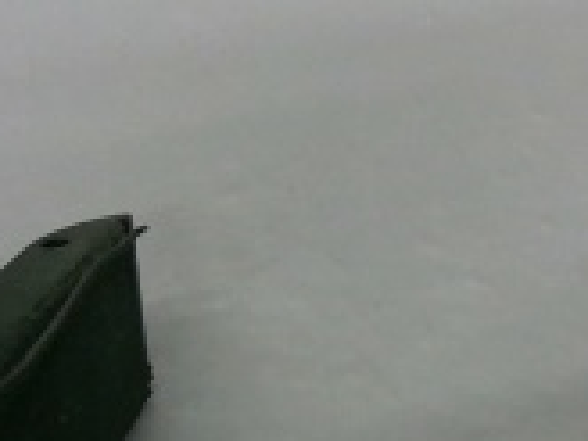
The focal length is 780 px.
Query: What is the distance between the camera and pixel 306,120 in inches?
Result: 4.8
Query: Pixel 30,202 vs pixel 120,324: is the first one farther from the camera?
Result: Yes
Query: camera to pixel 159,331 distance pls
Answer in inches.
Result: 4.2
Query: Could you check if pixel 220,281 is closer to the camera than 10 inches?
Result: Yes
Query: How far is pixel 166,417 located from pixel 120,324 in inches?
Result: 0.9
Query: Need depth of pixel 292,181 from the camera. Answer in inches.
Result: 4.6
